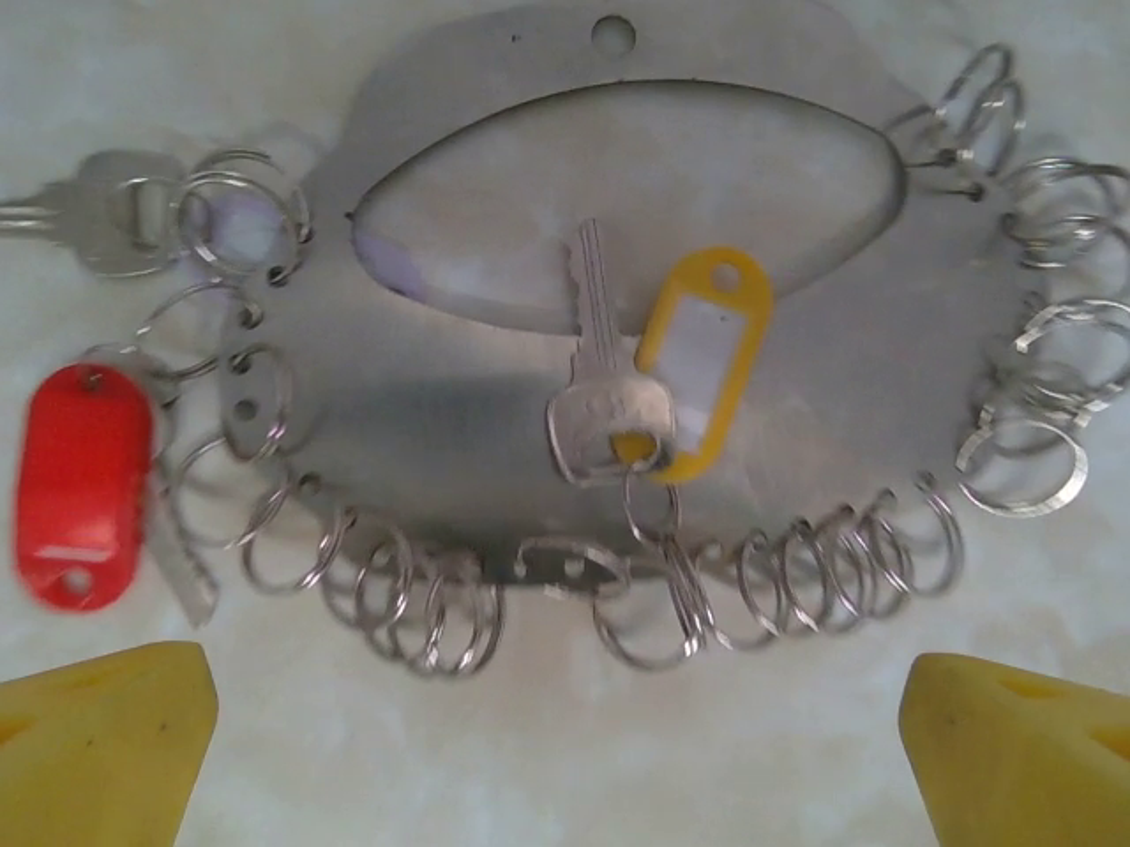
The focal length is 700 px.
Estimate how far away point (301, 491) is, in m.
0.140
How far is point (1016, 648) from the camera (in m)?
0.153
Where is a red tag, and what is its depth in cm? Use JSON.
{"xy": [89, 436], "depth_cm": 13.0}
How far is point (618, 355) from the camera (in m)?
0.144
